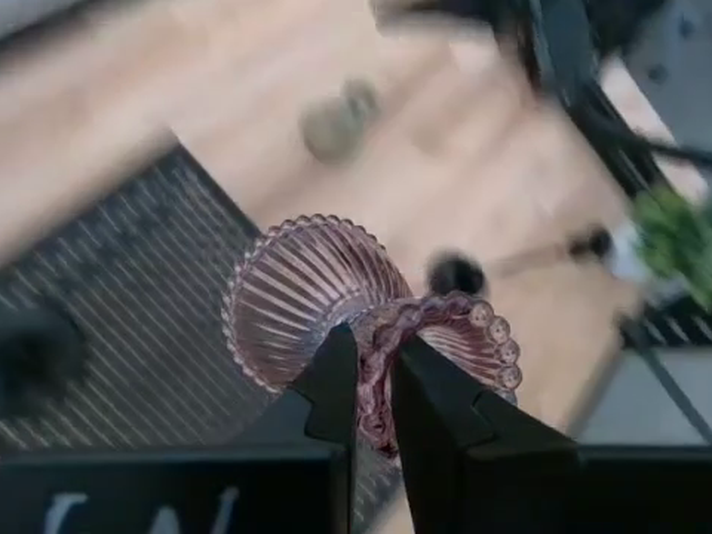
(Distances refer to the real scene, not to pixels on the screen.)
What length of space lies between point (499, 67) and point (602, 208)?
0.27 m

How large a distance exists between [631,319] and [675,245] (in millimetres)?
147

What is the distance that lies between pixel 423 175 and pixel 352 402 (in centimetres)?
56.2

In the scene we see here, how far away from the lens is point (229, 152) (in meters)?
0.51

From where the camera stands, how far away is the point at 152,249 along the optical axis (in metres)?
0.33

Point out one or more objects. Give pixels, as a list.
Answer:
- pink glass holder (344, 303)

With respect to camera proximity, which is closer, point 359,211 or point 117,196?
point 117,196

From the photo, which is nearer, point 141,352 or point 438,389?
point 438,389

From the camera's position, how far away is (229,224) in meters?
0.35

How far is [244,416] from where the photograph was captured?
0.33 metres

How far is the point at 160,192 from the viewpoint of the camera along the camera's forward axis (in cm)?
33.6

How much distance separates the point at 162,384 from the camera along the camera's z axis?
0.31 m

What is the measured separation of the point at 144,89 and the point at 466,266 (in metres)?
0.41

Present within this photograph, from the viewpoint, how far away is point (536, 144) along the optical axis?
0.71 m

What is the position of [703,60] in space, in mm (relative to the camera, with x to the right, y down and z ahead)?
(1887, -1125, 2700)

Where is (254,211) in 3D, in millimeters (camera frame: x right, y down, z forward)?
(-108, -59, 506)

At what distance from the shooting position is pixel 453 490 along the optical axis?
0.06 m

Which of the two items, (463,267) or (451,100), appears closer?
(463,267)
